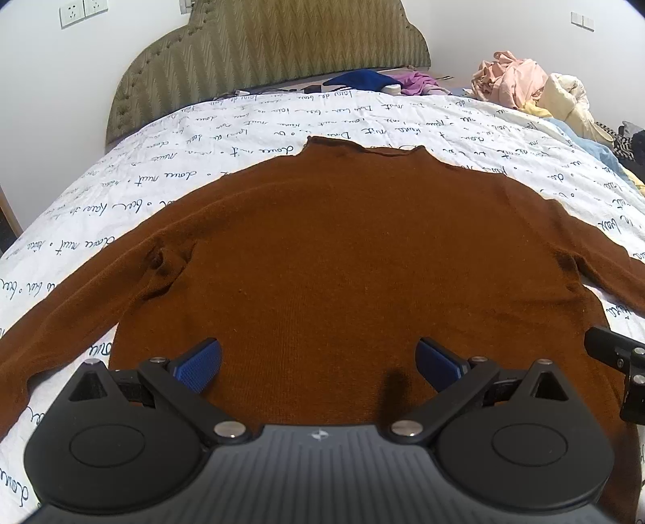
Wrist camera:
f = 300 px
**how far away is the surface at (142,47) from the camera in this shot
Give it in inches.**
~27.5 inches

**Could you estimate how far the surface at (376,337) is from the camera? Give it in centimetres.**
~17.6 centimetres

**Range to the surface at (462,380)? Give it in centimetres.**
~7.9 centimetres

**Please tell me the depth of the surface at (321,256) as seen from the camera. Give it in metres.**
~0.219 metres

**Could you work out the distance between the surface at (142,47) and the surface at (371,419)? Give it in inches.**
~47.1 inches

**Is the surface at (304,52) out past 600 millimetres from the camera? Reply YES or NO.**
YES

